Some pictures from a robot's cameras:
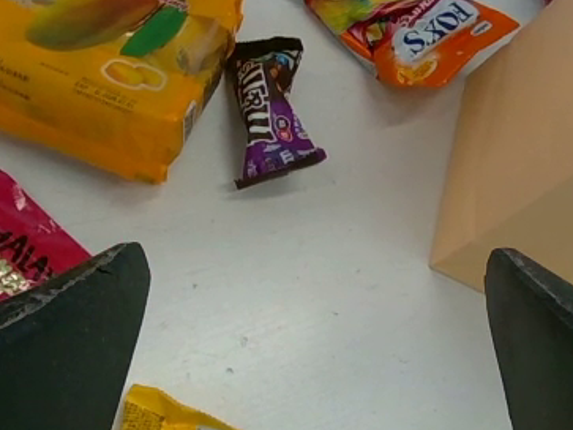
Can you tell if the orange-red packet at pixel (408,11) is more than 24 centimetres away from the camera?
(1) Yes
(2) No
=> 1
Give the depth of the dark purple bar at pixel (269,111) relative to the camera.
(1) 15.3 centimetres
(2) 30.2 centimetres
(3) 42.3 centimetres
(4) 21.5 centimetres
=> 3
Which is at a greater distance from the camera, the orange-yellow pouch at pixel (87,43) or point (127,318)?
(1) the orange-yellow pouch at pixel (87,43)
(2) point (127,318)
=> 1
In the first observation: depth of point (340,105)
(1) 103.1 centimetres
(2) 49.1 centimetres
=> 2
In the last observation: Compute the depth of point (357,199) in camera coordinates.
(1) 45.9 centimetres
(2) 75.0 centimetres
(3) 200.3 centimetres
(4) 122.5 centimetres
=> 1
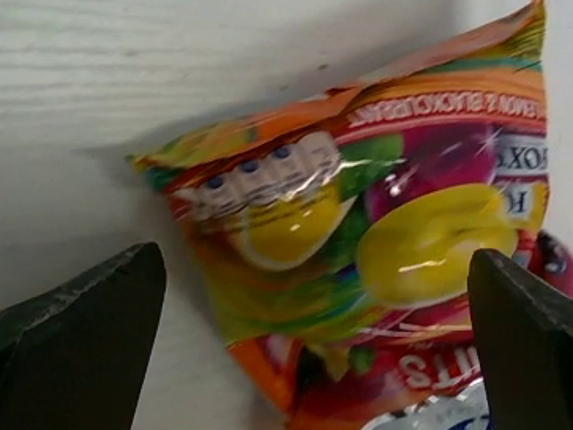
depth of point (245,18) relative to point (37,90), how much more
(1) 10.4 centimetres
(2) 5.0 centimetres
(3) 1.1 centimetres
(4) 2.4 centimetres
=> 4
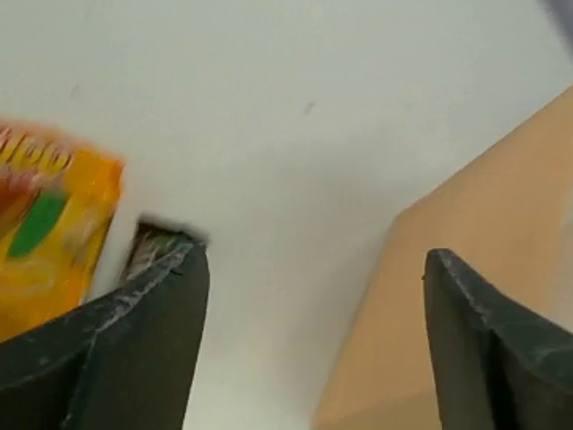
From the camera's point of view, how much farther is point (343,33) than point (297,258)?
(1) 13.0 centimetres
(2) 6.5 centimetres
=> 1
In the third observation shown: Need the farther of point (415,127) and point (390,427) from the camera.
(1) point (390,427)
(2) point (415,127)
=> 2
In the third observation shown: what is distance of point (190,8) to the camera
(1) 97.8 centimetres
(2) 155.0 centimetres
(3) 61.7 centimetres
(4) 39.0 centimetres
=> 3
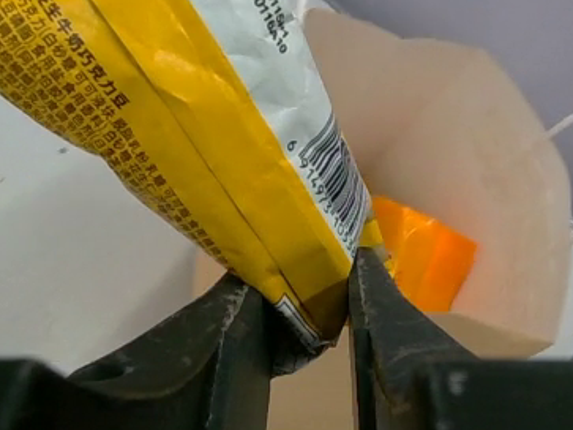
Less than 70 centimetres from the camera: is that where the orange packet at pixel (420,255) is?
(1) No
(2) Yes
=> 2
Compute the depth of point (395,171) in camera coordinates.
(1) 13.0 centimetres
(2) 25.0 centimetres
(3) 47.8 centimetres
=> 3
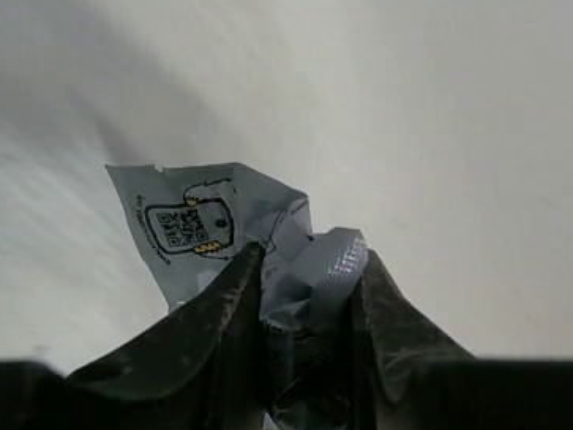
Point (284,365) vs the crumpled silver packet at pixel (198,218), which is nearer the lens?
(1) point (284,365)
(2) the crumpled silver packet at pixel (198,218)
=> 1
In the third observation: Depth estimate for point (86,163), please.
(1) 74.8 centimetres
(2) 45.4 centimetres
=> 2
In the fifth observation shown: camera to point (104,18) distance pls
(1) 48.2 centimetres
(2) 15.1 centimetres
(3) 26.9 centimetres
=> 2
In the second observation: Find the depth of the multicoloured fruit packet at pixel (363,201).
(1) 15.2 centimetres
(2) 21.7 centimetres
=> 1
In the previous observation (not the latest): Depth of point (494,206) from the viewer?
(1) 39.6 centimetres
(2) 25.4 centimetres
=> 1
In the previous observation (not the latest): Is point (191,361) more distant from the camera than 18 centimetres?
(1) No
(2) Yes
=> 1
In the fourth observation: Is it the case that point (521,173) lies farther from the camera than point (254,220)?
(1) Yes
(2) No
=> 1
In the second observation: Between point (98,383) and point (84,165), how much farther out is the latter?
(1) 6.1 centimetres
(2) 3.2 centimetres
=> 2
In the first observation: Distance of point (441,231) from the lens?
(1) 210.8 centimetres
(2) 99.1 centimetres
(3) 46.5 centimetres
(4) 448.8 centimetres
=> 3
